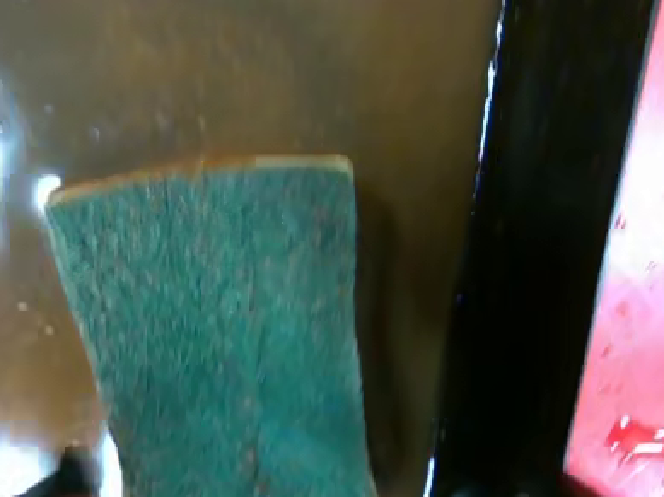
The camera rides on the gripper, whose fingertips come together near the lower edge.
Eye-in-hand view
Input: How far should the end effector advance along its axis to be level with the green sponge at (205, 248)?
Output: 1.7 cm
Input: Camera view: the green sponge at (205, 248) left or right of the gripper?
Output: left
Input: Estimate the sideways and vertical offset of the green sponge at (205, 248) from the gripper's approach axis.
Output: left by 1.7 cm, up by 3.7 cm
